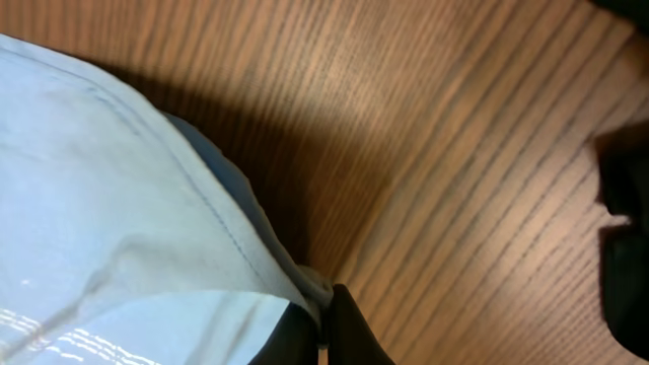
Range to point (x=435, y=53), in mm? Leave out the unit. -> 149
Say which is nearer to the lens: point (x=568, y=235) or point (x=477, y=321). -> point (x=568, y=235)
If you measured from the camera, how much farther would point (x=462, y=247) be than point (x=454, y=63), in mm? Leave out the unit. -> 26
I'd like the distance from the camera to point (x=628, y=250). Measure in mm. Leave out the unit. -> 152
